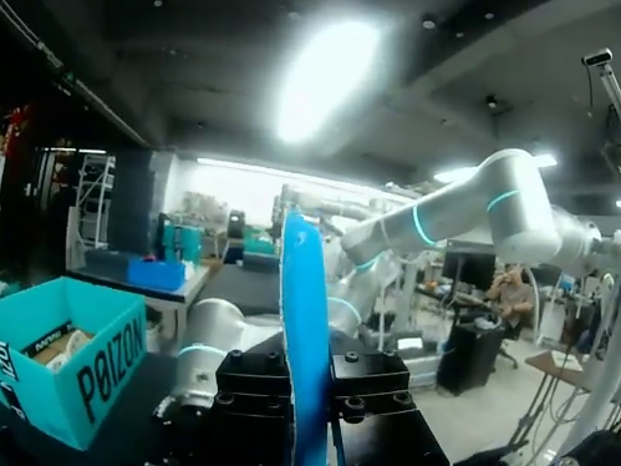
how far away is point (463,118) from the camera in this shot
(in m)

3.0

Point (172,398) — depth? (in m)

0.3

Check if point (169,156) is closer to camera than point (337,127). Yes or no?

no

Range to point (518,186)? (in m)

0.3

